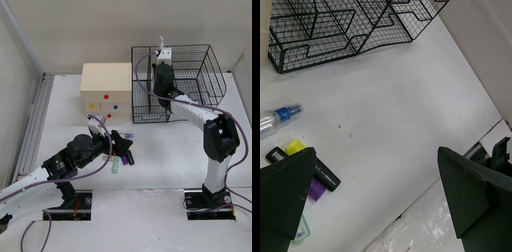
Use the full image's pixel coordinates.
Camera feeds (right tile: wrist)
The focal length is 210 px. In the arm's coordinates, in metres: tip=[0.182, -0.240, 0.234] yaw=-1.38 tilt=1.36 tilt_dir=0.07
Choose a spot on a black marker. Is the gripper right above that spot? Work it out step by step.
Black marker: pixel (326, 175)
Where the gripper would land: (310, 192)
Offset right in the image ~ 0.019 m
Offset up in the image ~ 0.026 m
Image right, in the arm's axes = (cos(yaw), sin(yaw)) = (cos(-1.38), sin(-1.38)) = (0.190, -0.982)
Image up, in the arm's axes = (-sin(yaw), cos(yaw)) = (0.982, 0.190)
Move = offset right * image right + offset up * image up = 0.019 * (0.190, -0.982) + 0.026 * (0.982, 0.190) = (0.029, -0.014) m
Target = tip + move = (0.182, -0.240) + (0.029, -0.014) = (0.211, -0.254) m
Length of the move = sqrt(0.029**2 + (-0.014)**2) = 0.032 m
Lined up (within 0.02 m)? 0.032 >= 0.02, so no
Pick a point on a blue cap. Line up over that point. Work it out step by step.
Blue cap: pixel (283, 114)
Where the gripper would land: (310, 192)
Offset right in the image ~ -0.064 m
Offset up in the image ~ 0.113 m
Image right, in the arm's axes = (cos(yaw), sin(yaw)) = (cos(-1.38), sin(-1.38)) = (0.190, -0.982)
Image up, in the arm's axes = (-sin(yaw), cos(yaw)) = (0.982, 0.190)
Move = offset right * image right + offset up * image up = -0.064 * (0.190, -0.982) + 0.113 * (0.982, 0.190) = (0.099, 0.084) m
Target = tip + move = (0.182, -0.240) + (0.099, 0.084) = (0.281, -0.156) m
Length of the move = sqrt(0.099**2 + 0.084**2) = 0.130 m
Lined up already (within 0.02 m)? 0.130 >= 0.02, so no
